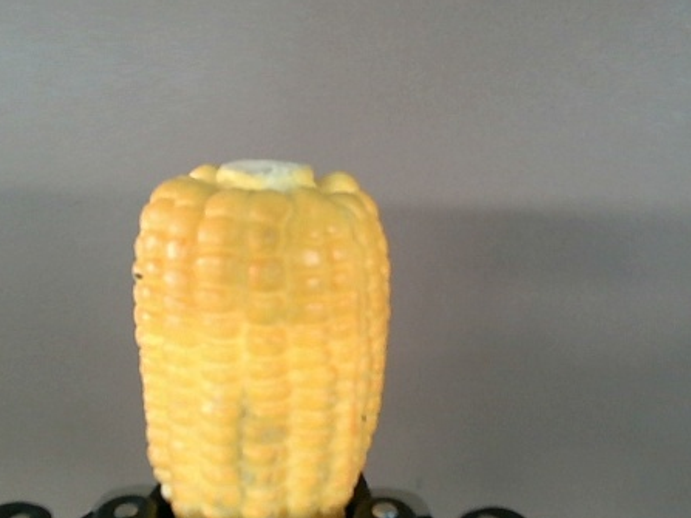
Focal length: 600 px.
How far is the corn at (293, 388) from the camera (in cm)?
11.9
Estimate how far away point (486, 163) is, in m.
0.264
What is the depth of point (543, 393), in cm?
28.2
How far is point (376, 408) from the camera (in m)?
0.125
